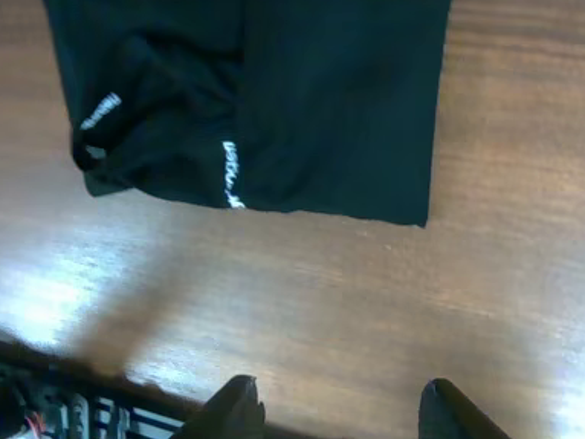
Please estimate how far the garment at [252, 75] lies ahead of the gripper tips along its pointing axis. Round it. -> 28 centimeters ahead.
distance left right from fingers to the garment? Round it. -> That's 6 centimeters left.
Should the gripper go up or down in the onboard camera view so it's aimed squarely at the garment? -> Shift up, then it points at the garment.
